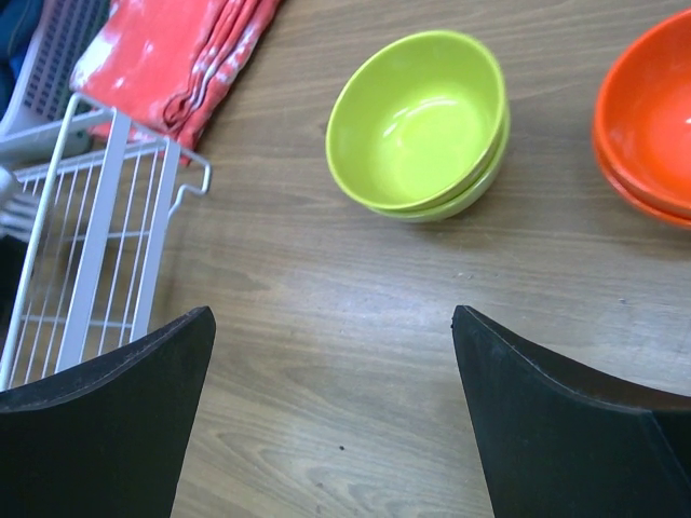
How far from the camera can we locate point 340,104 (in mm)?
280

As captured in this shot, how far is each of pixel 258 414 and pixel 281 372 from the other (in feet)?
0.128

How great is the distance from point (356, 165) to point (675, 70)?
0.182 m

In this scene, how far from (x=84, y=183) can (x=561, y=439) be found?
0.604 m

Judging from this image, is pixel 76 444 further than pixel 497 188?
No

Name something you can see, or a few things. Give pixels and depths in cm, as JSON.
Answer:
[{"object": "red bowls", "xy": [652, 118], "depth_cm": 22.7}, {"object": "green bowls", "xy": [416, 118], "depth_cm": 29.4}, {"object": "table", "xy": [324, 432], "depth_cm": 31.2}]

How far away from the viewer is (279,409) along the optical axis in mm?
334

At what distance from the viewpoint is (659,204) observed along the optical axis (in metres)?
0.196

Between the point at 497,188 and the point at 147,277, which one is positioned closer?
the point at 497,188

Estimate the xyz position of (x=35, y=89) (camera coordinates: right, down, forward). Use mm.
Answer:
(-344, -189, 460)

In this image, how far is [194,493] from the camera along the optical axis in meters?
0.352

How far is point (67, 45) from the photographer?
0.487 meters

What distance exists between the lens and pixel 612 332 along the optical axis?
0.807 ft

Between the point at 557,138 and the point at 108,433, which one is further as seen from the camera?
the point at 557,138

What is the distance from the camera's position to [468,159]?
10.71 inches

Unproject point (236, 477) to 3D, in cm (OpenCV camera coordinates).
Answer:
(-8.9, 17.3, 33.7)

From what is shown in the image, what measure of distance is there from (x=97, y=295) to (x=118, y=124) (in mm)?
221

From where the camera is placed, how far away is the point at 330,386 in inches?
12.53
